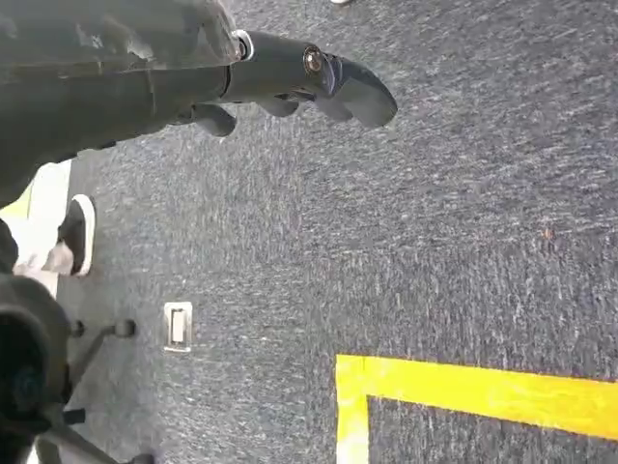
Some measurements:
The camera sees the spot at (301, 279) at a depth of 76.4 centimetres.
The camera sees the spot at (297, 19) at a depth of 84.4 centimetres.
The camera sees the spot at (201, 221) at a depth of 99.1 centimetres.
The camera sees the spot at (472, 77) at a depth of 59.9 centimetres.
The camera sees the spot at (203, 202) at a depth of 99.0 centimetres.
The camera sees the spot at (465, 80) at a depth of 60.5 centimetres.
